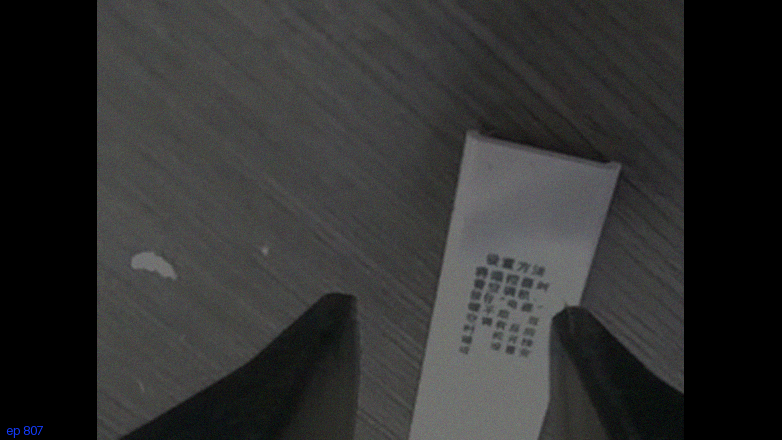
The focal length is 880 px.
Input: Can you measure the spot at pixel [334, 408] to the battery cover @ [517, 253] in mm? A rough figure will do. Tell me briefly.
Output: About 64 mm.
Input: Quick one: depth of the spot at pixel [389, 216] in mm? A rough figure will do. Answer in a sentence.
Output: That's 180 mm.
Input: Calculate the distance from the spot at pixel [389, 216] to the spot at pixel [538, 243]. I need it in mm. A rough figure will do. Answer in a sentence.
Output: They're about 31 mm apart.
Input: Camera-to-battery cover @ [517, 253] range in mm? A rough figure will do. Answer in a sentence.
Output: I'd say 171 mm.
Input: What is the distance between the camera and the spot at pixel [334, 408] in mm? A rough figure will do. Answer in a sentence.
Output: It's about 119 mm away.
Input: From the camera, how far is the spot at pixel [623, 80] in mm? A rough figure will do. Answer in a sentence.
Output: The camera is 154 mm from the spot at pixel [623, 80].
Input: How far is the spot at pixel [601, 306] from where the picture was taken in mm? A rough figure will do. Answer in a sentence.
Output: Its depth is about 179 mm.
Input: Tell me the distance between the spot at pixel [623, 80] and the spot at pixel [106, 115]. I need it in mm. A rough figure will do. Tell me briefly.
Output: approx 102 mm
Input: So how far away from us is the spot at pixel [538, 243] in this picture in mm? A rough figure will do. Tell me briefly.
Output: 172 mm from the camera.
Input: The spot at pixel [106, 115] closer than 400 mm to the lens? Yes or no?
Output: Yes
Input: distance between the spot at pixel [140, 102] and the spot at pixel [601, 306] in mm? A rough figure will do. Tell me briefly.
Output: 101 mm or so.
